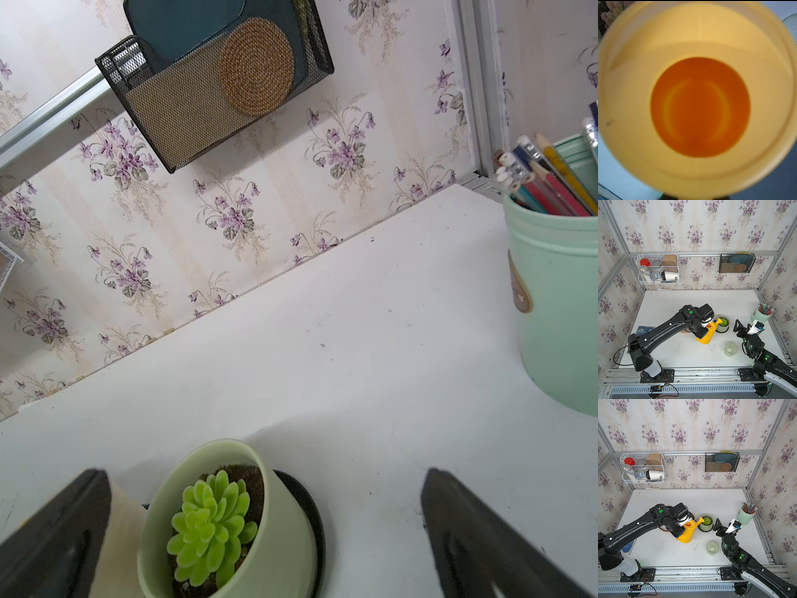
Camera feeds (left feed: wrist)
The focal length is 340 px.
Need to know: does aligning with the dark saucer at (313, 517) require a leftward move of the jaws? -> no
how far is the dark saucer at (313, 517) in front of gripper along the direction its pointing -> 10.4 centimeters
vertical offset of the dark saucer at (313, 517) from the tool axis in the tool frame? -> down: 17.8 centimeters
